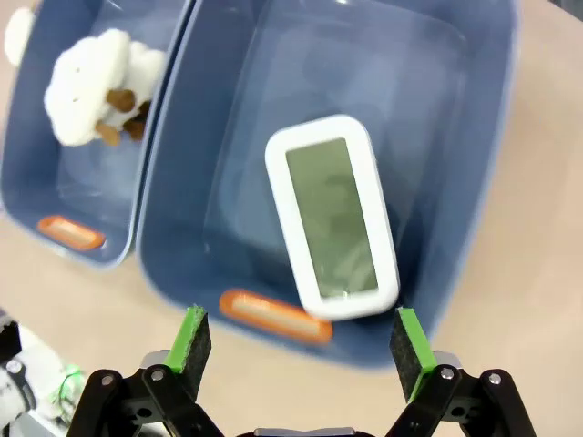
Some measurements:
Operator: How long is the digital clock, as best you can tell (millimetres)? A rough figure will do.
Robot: 137 millimetres or so.
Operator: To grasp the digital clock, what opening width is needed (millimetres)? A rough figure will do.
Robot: That'd be about 70 millimetres.
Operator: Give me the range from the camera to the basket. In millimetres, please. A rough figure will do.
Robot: Somewhere near 206 millimetres.
